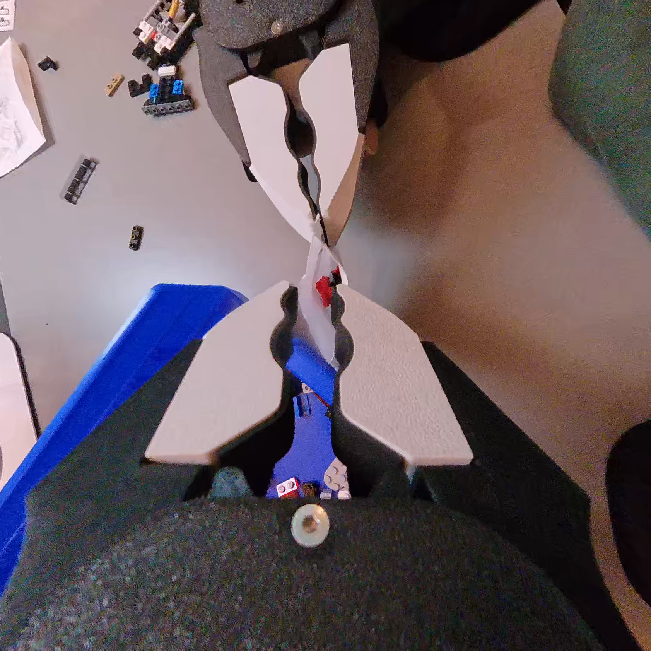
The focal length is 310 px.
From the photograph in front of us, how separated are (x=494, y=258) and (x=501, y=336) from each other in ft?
0.191

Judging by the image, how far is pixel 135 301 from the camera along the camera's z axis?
28.3 centimetres

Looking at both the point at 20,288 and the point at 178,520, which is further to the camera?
the point at 20,288

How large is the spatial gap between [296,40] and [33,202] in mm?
334

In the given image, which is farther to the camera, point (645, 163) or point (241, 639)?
point (645, 163)

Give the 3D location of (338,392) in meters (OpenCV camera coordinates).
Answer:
(0.003, 0.016, 0.078)

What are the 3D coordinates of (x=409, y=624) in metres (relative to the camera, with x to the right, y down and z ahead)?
(0.011, 0.038, 0.042)

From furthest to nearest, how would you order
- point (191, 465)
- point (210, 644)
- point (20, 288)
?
1. point (20, 288)
2. point (191, 465)
3. point (210, 644)

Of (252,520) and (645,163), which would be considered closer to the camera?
(252,520)

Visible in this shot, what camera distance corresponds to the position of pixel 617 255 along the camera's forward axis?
222 millimetres

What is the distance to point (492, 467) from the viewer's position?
64mm

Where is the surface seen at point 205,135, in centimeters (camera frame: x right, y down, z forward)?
(-11.4, -18.1, 28.0)

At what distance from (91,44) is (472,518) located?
50.1 cm

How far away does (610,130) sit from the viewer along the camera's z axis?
0.672ft

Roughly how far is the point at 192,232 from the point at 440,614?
29.9 centimetres

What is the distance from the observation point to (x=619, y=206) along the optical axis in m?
0.223

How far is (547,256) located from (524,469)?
22.0cm

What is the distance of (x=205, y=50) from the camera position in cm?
14.9

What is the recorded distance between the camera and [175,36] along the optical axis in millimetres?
278

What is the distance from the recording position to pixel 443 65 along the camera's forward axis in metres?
0.248

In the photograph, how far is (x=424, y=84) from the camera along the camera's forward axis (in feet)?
0.820

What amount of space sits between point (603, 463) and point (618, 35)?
0.264 metres

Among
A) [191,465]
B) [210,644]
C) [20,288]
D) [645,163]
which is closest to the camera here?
[210,644]
